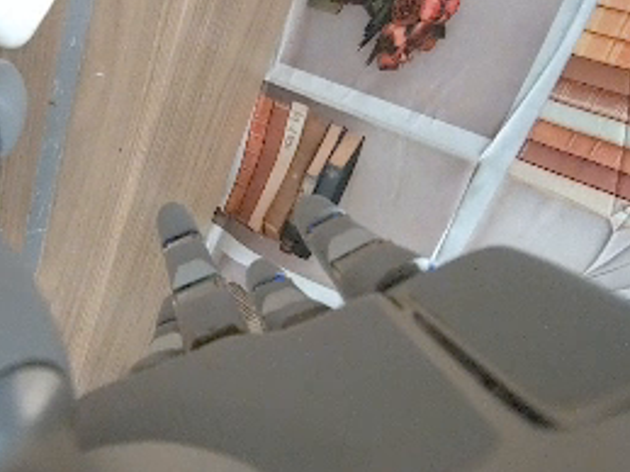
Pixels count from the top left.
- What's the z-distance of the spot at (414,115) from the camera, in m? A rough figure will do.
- 0.48 meters.
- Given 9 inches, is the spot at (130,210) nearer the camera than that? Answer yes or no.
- no
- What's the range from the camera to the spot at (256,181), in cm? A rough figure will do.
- The spot at (256,181) sits about 55 centimeters away.
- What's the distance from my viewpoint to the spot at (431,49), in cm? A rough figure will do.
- It's roughly 47 centimeters from the lens.
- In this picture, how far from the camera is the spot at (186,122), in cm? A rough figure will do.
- Somewhere near 42 centimeters.
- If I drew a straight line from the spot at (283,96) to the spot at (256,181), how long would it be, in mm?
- roughly 82 millimeters
